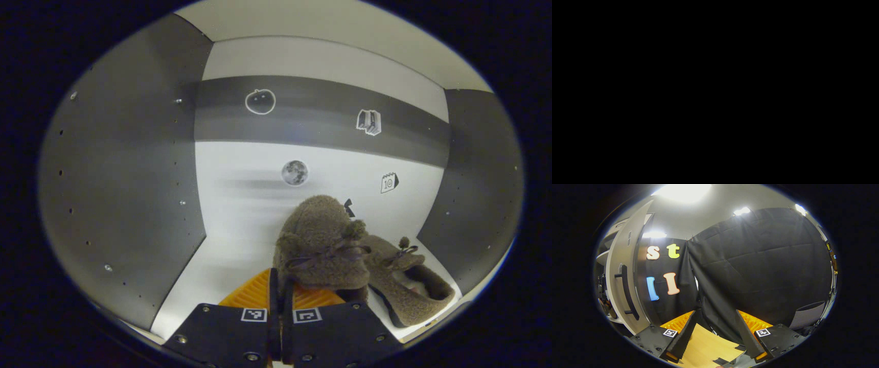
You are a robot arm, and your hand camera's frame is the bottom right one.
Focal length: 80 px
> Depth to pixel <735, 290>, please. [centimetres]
It's 66.8 cm away.
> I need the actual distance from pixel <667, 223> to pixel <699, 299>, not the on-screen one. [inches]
It comes to 85.6 in.
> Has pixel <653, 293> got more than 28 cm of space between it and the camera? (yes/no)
yes
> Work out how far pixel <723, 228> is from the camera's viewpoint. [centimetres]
The depth is 72.4 cm.
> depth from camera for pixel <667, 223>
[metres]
Close to 1.351 m.
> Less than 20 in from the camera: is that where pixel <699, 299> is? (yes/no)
no
